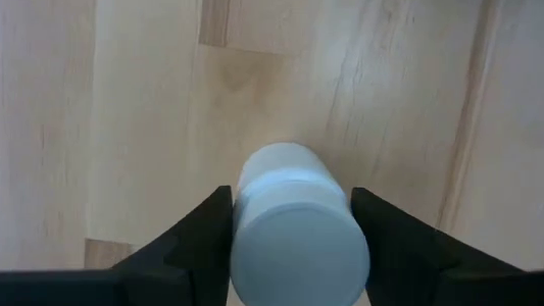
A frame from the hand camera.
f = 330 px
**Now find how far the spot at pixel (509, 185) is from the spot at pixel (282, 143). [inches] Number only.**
4.2

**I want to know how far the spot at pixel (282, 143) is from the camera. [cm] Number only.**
14.9

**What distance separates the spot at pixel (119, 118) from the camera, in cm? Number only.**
14.6

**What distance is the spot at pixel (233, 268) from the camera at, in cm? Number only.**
8.3

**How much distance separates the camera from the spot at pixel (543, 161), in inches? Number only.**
6.0

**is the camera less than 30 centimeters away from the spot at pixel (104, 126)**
yes

